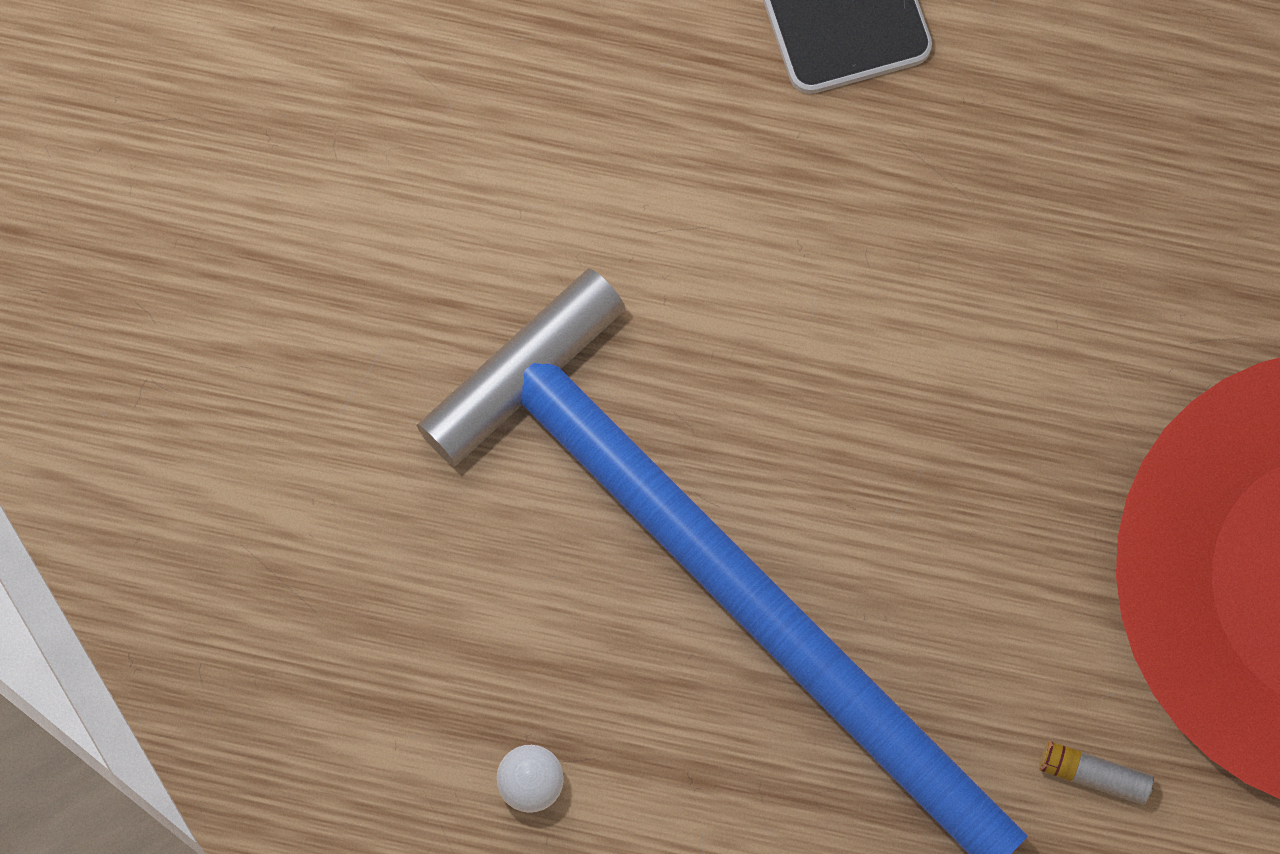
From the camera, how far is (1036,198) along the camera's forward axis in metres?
1.327

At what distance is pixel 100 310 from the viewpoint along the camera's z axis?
1.304 m

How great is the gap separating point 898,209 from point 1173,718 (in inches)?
10.87

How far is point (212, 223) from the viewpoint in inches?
51.82

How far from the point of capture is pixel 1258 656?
1266 mm

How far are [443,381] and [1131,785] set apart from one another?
0.369 metres

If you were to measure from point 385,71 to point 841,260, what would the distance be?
0.241 meters

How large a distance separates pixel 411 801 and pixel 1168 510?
374 mm

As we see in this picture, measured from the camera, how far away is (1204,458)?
1.283 meters

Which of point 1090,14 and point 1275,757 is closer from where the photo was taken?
point 1275,757

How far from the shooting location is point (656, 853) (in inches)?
48.89

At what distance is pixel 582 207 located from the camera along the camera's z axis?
4.337 ft

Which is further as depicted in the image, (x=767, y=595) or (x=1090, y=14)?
(x=1090, y=14)

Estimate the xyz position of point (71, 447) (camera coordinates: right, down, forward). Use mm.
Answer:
(-266, 10, 1286)

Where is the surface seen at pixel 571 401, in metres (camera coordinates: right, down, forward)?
(-0.032, -0.012, 1.270)

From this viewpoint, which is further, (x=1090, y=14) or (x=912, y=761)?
(x=1090, y=14)

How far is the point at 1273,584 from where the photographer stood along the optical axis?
4.184 ft

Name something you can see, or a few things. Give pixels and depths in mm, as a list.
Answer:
- ball (530,778): 1219 mm
